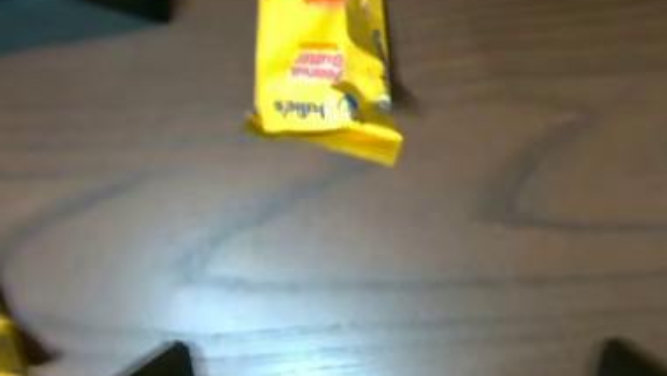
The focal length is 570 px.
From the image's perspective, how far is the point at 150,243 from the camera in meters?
0.262

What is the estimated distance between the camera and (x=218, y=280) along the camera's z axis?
262 mm

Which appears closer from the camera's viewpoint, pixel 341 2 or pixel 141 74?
pixel 341 2

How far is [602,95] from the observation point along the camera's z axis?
0.230 meters

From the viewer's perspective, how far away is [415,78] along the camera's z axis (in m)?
0.238

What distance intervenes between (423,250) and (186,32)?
0.451 feet

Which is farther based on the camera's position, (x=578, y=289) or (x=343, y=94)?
(x=578, y=289)

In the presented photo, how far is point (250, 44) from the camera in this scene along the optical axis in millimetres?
243

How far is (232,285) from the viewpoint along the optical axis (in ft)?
0.857

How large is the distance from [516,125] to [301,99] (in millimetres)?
93

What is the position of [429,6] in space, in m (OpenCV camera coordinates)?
(0.040, -0.075, 0.232)

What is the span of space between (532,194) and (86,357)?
8.49 inches

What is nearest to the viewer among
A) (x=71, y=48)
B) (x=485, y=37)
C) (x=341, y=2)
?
(x=341, y=2)

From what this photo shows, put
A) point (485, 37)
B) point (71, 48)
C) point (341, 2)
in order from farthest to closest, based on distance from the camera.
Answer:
point (71, 48) → point (485, 37) → point (341, 2)

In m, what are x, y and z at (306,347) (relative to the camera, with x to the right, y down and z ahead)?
(-0.012, 0.072, 0.262)

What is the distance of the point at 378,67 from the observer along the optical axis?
0.725 ft

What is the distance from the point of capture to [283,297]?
0.260m

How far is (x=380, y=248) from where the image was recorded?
0.251 m

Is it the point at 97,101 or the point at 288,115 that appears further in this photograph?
the point at 97,101

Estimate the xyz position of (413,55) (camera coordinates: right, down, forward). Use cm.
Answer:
(3.4, -5.6, 23.6)

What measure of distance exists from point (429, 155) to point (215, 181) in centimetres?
9.4

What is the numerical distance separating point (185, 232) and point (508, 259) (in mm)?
143
